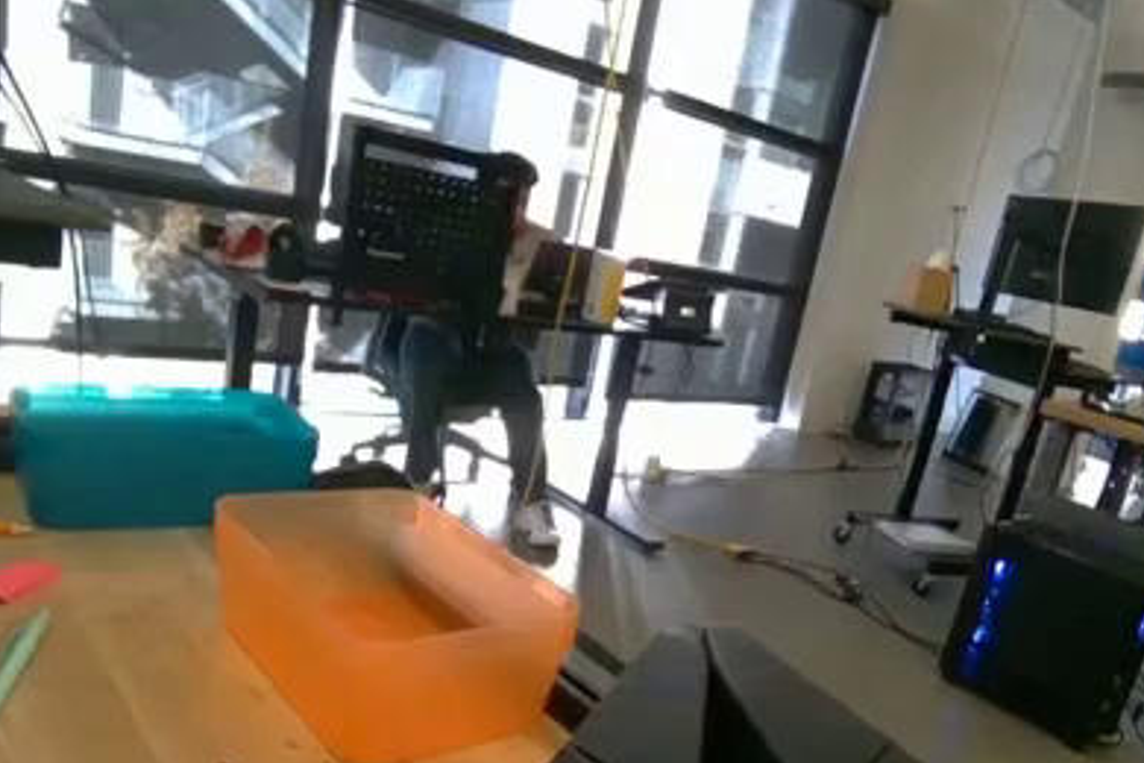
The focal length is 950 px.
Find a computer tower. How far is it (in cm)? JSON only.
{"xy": [1060, 617], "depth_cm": 261.0}
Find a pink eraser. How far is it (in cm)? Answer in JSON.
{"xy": [19, 576], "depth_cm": 52.5}
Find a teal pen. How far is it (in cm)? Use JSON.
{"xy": [24, 641], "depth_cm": 45.8}
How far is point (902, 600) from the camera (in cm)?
345.8
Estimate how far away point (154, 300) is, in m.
3.49
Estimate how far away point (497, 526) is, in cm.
334.5
